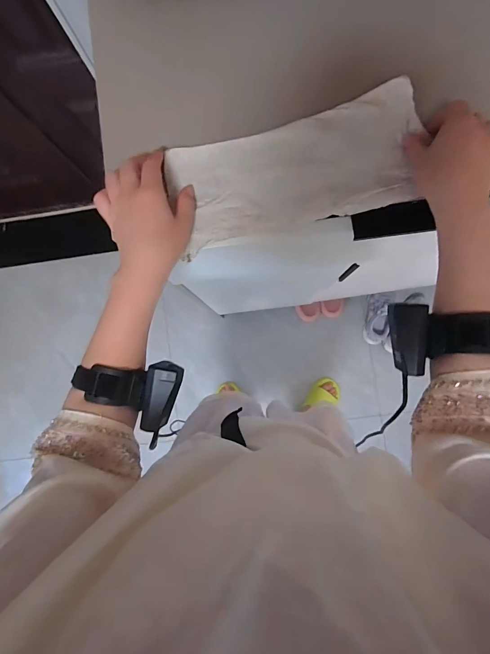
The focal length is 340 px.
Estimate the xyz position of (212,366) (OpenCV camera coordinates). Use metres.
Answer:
(-0.132, 0.163, 1.401)

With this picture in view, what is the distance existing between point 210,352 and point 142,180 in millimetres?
1069

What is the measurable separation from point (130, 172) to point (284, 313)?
110.8 centimetres

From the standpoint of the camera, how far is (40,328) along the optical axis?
4.904ft

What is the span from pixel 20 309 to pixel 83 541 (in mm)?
1505

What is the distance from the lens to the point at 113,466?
0.321 metres

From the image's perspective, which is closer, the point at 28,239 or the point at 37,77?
the point at 37,77

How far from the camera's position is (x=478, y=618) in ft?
0.653

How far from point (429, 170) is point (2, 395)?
1717 mm

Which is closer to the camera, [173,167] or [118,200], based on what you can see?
[118,200]

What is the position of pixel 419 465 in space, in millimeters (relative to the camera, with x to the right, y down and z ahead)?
(165, 131, 323)

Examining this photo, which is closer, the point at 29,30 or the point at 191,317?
the point at 29,30

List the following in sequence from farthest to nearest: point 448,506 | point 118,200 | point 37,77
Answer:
point 37,77
point 118,200
point 448,506

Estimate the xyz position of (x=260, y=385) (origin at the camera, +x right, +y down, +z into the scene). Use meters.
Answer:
(0.068, 0.247, 1.453)

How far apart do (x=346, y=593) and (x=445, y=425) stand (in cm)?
17.2

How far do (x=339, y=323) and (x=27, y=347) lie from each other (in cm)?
134.5

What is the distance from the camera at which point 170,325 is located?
130.6cm

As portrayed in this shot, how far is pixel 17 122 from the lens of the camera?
109.1 cm

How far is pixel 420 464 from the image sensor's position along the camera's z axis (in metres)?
0.322

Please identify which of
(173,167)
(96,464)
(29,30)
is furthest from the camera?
(29,30)

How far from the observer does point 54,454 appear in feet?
1.014

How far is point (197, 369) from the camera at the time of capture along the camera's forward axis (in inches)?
54.35

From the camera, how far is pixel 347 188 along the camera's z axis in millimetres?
392
